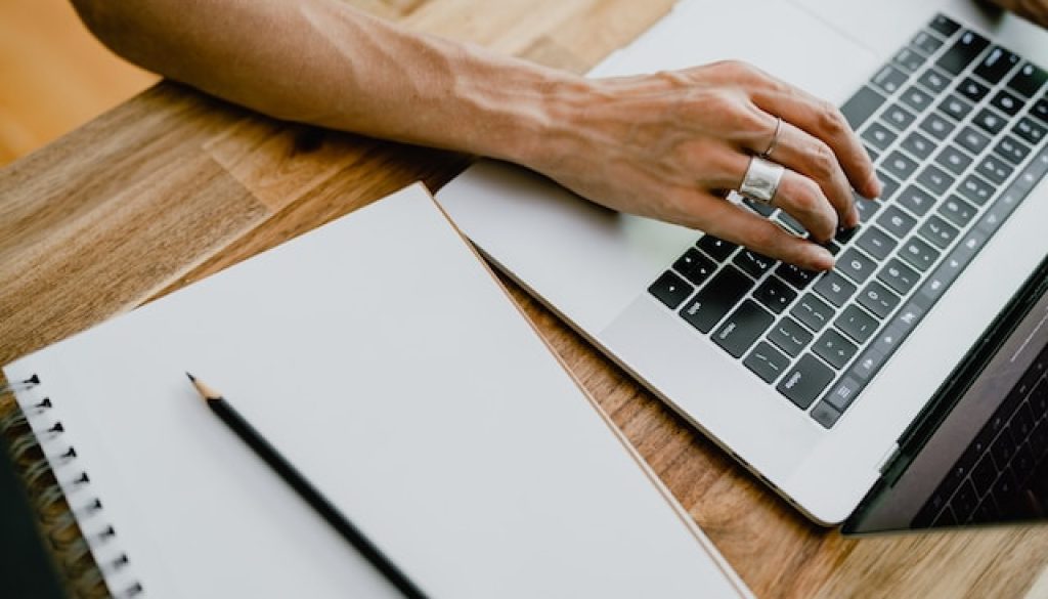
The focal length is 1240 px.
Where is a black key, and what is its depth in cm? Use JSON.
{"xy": [715, 299], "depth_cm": 69.3}
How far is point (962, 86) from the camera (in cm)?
78.4
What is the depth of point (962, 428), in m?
0.634
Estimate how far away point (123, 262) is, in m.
0.702
